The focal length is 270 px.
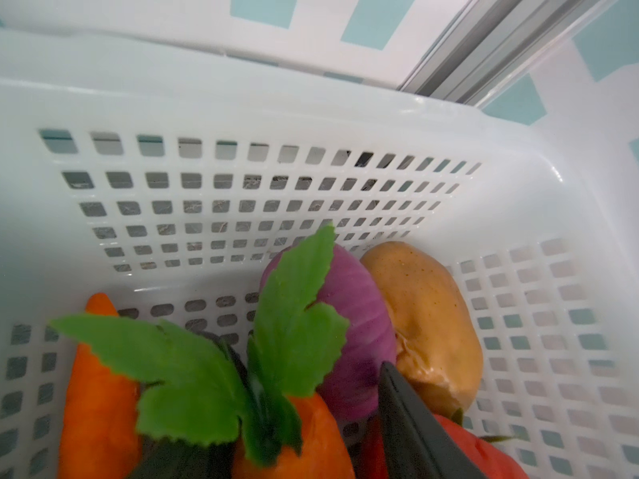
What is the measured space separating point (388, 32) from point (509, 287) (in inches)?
5.94

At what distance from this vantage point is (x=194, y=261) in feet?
0.436

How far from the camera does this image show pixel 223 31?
12.9cm

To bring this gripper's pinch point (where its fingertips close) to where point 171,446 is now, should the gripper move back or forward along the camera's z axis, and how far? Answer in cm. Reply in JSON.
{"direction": "back", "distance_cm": 3.6}

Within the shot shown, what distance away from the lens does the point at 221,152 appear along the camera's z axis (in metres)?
0.093

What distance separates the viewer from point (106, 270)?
118mm

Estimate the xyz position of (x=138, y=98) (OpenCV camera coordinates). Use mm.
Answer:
(-51, -37, 71)

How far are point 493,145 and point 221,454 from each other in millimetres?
161

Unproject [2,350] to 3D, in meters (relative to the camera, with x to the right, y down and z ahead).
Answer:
(-0.100, 0.033, 0.080)

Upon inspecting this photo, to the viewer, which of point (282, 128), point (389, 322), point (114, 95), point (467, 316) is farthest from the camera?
point (467, 316)

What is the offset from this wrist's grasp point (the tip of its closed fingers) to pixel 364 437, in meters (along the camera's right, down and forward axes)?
(0.027, 0.042, 0.038)

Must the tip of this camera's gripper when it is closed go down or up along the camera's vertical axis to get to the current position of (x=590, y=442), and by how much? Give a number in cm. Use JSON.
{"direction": "down", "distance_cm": 3.9}

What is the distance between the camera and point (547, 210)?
5.52 inches

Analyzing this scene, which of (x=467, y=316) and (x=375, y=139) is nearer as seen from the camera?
(x=375, y=139)

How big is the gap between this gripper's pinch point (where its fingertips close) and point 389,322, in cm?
4.4

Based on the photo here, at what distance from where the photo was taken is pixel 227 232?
0.401ft

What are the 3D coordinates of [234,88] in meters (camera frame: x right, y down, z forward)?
(-0.027, -0.044, 0.081)

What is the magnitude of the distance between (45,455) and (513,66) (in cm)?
27.2

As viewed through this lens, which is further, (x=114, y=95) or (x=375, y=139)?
(x=375, y=139)

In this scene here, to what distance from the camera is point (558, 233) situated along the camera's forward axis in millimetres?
138

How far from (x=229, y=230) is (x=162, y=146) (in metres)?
0.047

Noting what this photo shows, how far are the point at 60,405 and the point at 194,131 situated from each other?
113 millimetres

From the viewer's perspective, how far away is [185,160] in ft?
0.285

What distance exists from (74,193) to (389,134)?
0.115 metres

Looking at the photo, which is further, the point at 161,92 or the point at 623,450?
the point at 623,450

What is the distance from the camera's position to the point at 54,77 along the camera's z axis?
0.205 ft

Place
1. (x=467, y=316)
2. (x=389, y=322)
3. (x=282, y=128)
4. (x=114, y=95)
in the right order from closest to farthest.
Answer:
(x=114, y=95) < (x=282, y=128) < (x=389, y=322) < (x=467, y=316)
